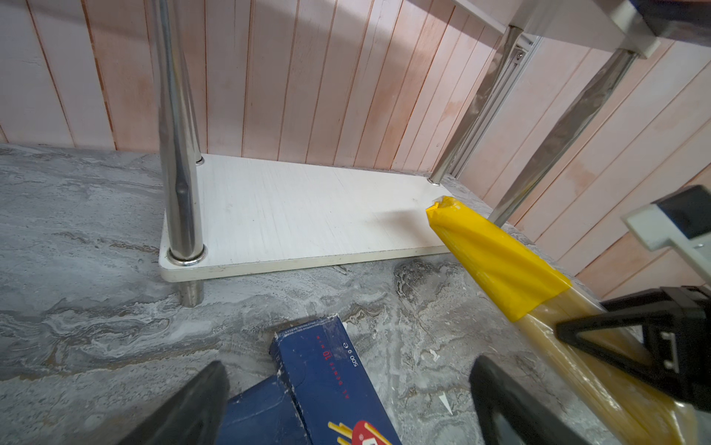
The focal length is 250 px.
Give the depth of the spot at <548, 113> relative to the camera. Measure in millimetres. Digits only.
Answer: 675
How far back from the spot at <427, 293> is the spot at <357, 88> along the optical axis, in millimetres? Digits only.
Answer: 181
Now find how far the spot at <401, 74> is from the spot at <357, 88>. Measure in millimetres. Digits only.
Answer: 119
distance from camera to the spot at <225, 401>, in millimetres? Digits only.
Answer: 91
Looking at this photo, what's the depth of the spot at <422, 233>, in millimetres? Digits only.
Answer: 380
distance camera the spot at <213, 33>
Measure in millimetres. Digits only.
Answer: 398
